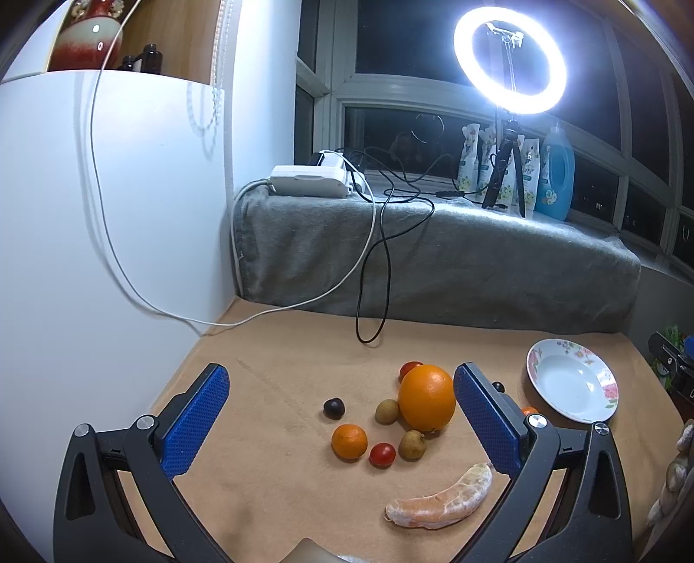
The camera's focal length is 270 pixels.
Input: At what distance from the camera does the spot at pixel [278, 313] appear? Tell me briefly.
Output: Roughly 44.9 cm from the viewpoint.
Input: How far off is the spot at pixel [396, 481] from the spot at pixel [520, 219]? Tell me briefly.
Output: Around 41.7 cm.
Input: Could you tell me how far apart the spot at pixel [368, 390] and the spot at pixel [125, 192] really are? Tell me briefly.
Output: Somewhere around 35.7 cm.
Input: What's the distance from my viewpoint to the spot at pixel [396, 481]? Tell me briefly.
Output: Roughly 19.9 cm from the viewpoint.
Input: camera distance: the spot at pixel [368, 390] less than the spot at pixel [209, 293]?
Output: Yep
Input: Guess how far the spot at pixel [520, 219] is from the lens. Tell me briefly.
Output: Approximately 36.2 cm.
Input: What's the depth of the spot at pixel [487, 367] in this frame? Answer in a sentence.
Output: It's about 33.3 cm away.
